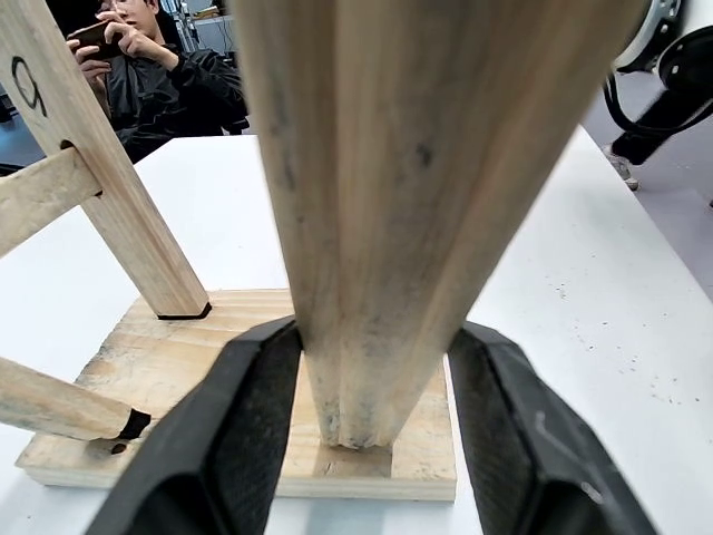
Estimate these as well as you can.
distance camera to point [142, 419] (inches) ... 7
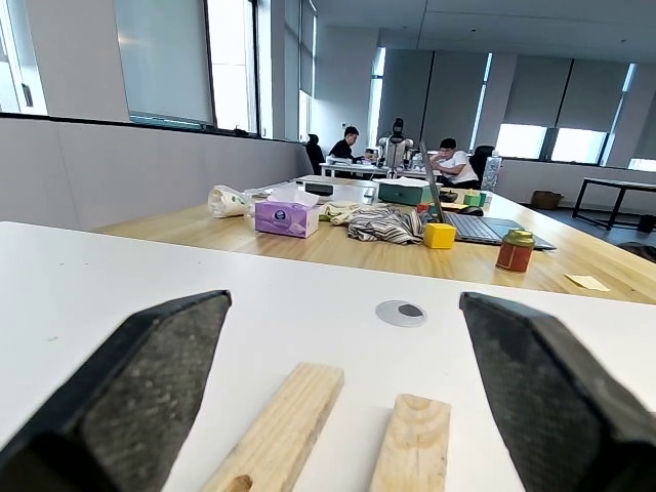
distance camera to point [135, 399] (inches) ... 2
